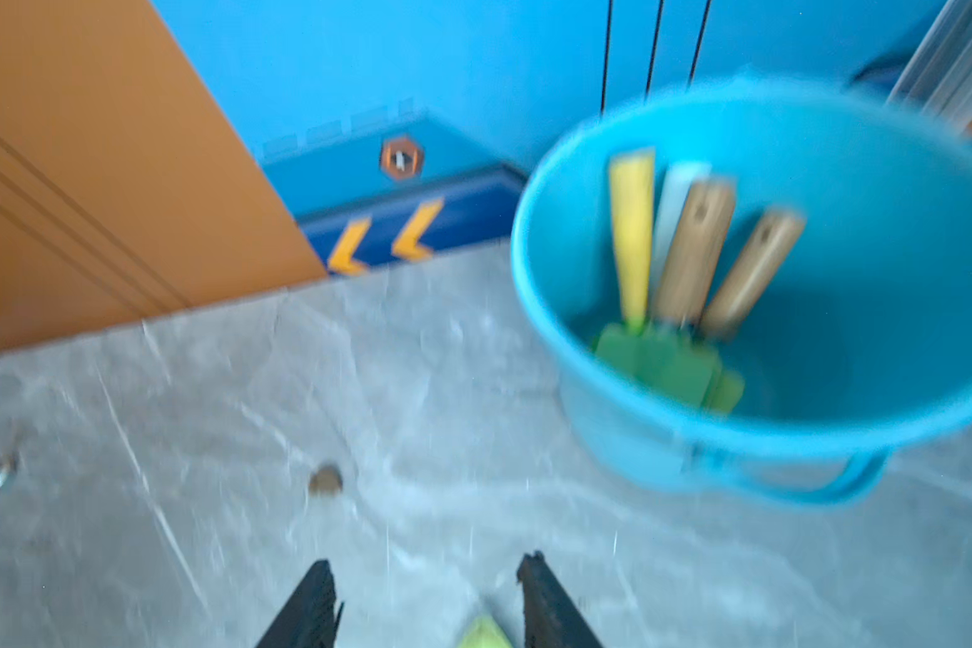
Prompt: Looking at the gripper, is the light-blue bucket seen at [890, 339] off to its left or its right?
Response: Pretty sure it's right.

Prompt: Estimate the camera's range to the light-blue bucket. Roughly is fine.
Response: It's about 8 inches away.

